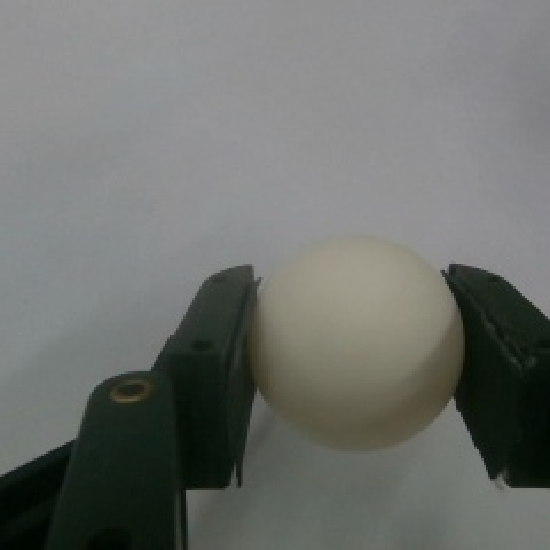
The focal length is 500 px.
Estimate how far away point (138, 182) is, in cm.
16.6
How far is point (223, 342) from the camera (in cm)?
6.8
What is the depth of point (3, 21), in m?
0.189
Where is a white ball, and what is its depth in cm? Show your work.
Location: (358, 331)
Endpoints: (250, 343), (464, 343)
Span in the image = 464 - 250 = 214 px
Physical span ~ 3.3 cm
Distance = focal length * physical span / span in the image = 500 * 3.3 / 214 = 7.7 cm
